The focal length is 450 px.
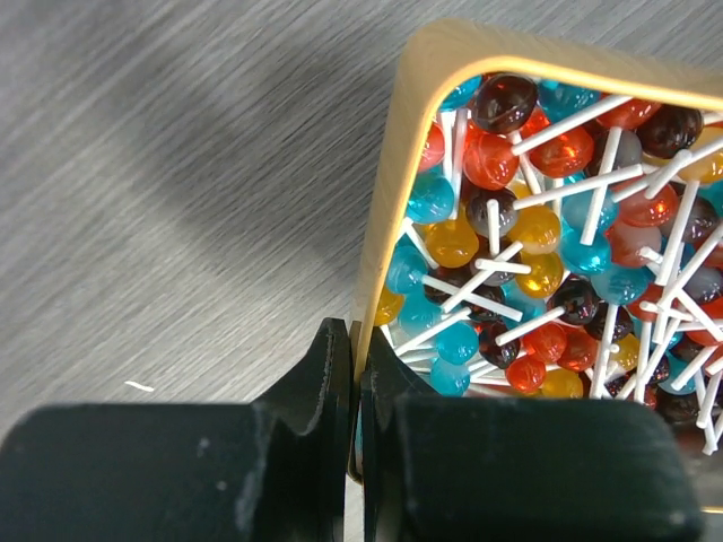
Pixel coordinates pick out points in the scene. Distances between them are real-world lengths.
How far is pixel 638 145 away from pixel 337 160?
3.83 inches

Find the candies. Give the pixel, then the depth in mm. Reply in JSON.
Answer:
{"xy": [531, 226], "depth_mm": 124}

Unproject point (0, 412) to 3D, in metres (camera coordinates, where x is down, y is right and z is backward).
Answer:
(0.054, -0.139, -0.169)

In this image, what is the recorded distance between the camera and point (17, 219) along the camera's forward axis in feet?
0.475

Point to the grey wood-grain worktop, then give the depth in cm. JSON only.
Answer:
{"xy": [170, 169], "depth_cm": 15.2}

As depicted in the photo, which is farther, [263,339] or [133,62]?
[263,339]

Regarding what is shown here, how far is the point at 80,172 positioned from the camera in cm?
14.4

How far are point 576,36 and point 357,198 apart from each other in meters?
0.108

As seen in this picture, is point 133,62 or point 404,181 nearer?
point 404,181

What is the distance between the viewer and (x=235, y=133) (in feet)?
0.502

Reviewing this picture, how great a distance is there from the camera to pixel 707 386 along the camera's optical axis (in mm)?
150

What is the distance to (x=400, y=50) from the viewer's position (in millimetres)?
157

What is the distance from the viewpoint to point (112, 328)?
0.168m

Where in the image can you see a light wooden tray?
[382,226]

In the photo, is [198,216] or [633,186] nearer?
[633,186]

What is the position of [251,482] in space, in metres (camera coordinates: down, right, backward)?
(0.015, -0.008, -0.032)

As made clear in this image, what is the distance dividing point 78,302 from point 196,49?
99 millimetres

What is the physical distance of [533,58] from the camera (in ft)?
0.272

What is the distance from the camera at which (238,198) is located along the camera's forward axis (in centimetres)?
16.2

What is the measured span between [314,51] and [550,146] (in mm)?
85
